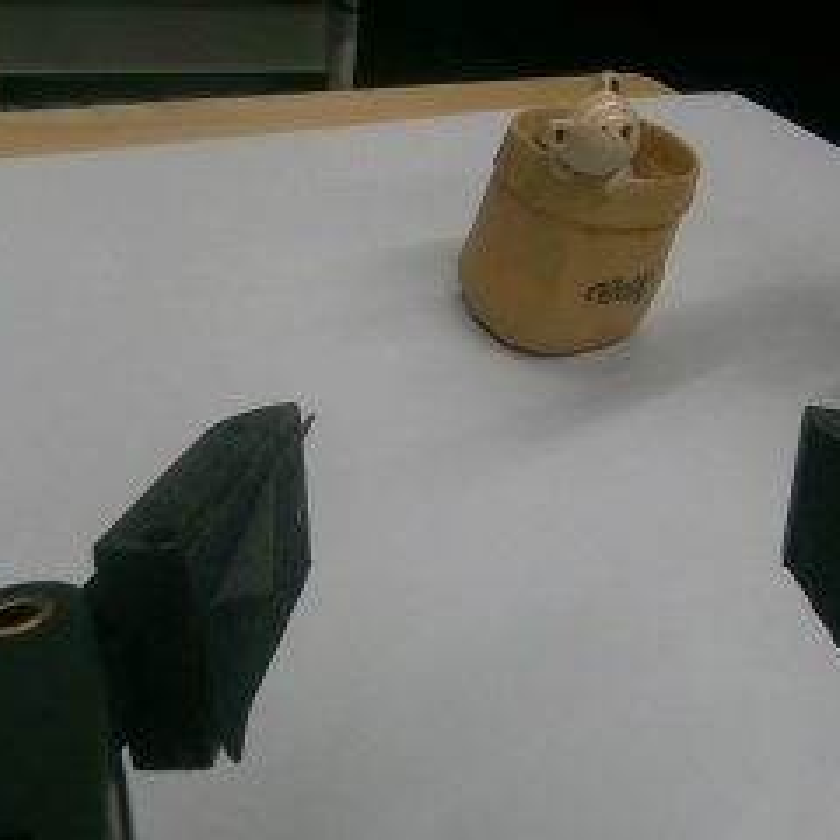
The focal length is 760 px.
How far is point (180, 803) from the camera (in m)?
0.16
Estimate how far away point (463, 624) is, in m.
0.21
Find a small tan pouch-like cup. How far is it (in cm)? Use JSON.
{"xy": [565, 250], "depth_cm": 28.1}
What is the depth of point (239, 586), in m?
0.07
